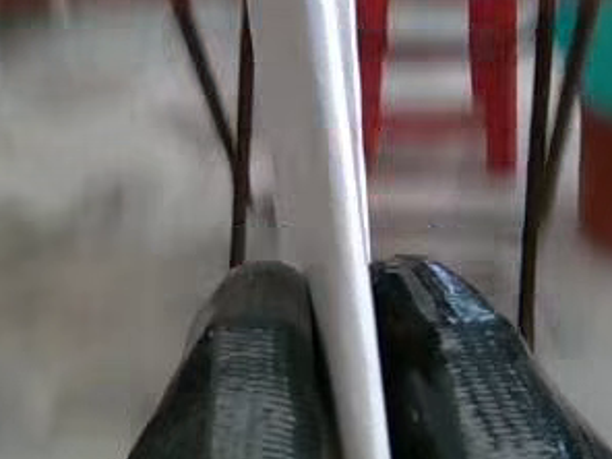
Could you work out the distance between the surface at (519, 352) and the surface at (577, 46), in metres? Tell me briefly.
Looks like 0.881 metres.
What's the distance from my viewpoint to the surface at (577, 46), in metres? Answer in a sentence.
I'd estimate 0.885 metres.
Depth estimate for the surface at (371, 331), please. (in metres) Answer in a sentence.
Its depth is about 0.073 metres.
How far away does the surface at (443, 426) sit from the point where this was shot, in metres? Tell me briefly.
Somewhere near 0.063 metres.
For this image, determine the depth of the surface at (338, 311). (in metres) Answer in a sentence.
The surface at (338, 311) sits about 0.073 metres away.
Guess how far the surface at (519, 352) is from the lens. (in metres) Tell me briefly.
Roughly 0.070 metres from the viewpoint.
Quick check: how far is the surface at (441, 319) from the surface at (338, 311), in metres? Answer in a sentence.
It comes to 0.009 metres.
The surface at (331, 395) closer than 0.2 metres to the lens?
Yes
